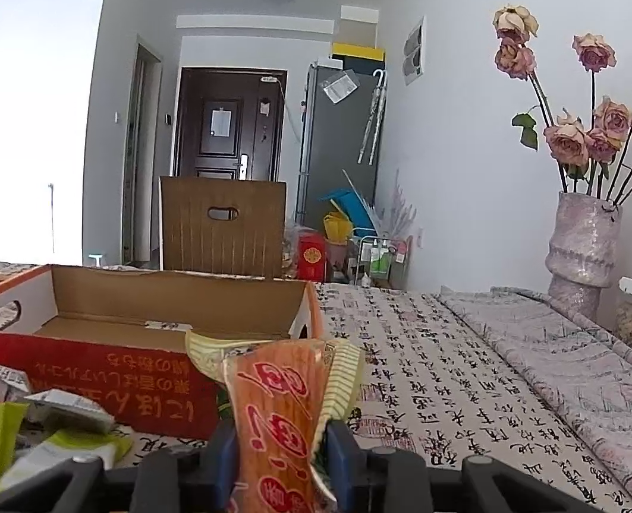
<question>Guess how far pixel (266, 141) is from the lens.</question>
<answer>About 4.73 m.</answer>
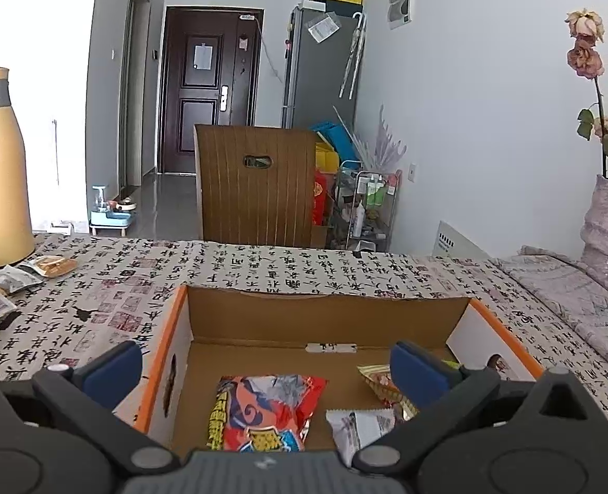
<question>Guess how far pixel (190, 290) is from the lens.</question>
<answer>About 0.37 m.</answer>
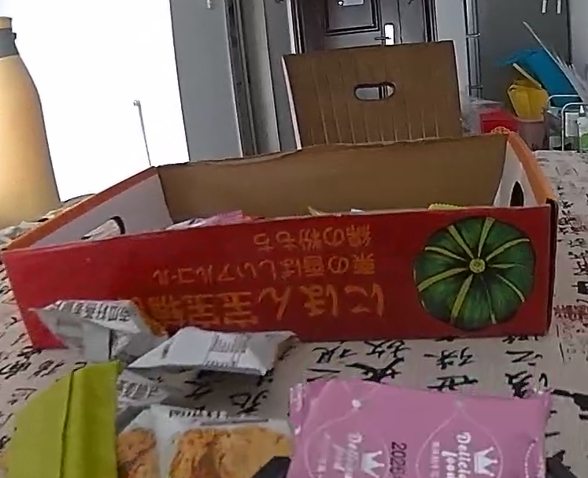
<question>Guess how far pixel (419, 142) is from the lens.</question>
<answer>About 0.47 m.</answer>
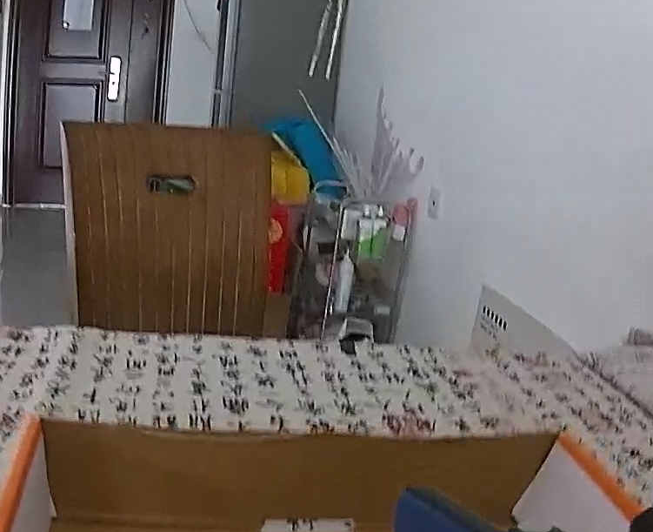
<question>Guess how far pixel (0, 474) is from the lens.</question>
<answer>About 0.35 m.</answer>
